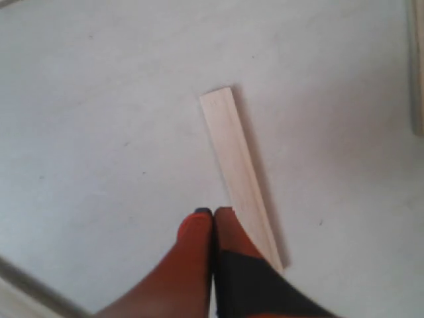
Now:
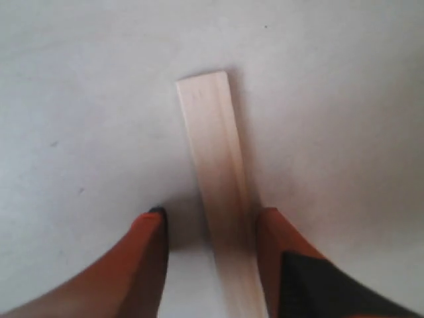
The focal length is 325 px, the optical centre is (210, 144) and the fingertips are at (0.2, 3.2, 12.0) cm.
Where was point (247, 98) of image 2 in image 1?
[246, 103]
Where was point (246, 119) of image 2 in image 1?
[246, 117]
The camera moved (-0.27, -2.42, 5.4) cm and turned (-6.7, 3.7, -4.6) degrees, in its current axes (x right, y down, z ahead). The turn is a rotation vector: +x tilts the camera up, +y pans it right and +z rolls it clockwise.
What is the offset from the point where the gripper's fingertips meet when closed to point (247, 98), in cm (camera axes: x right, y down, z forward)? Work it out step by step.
Match in image 1: (246, 103)
Lens distortion: small
Without the rotation = (246, 103) rotated by (6.7, -3.7, 4.6) degrees = (230, 66)
Parallax in y = 66 - 98 = -32 px
Pixels from centre = 66 - 144 = -78 px
Depth = (focal length * move down - pixels from centre * move ahead) / parallax = (325 * (-2.42) - (-78) * 5.4) / (-32) = (-786.5 - (-421.2)) / (-32) = -365.3 / (-32) = 11.4 cm
Right of the camera = (x - centre x) * depth / focal length = (247 - 210) * 11.4 / 325 = 1.3 cm
Down from the camera = (y - centre y) * depth / focal length = (98 - 144) * 11.4 / 325 = -1.6 cm
From the fingertips = (right, down, depth) - fingertips = (1.3, -1.6, 11.4) - (0.2, 3.2, 12.0) = (1.1, -4.8, -0.6) cm
Would closing now pinch that exact spot? no
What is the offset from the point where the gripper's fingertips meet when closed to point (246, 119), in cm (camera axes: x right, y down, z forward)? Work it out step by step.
Match in image 1: (246, 117)
Lens distortion: small
Without the rotation = (246, 117) rotated by (6.7, -3.7, 4.6) degrees = (229, 81)
Parallax in y = 81 - 119 = -38 px
Pixels from centre = 81 - 144 = -63 px
Depth = (focal length * move down - pixels from centre * move ahead) / parallax = (325 * (-2.42) - (-63) * 5.4) / (-38) = (-786.5 - (-340.2)) / (-38) = -446.3 / (-38) = 11.7 cm
Right of the camera = (x - centre x) * depth / focal length = (246 - 210) * 11.7 / 325 = 1.3 cm
Down from the camera = (y - centre y) * depth / focal length = (119 - 144) * 11.7 / 325 = -0.9 cm
From the fingertips = (right, down, depth) - fingertips = (1.3, -0.9, 11.7) - (0.2, 3.2, 12.0) = (1.1, -4.1, -0.3) cm
Would closing now pinch that exact spot? no
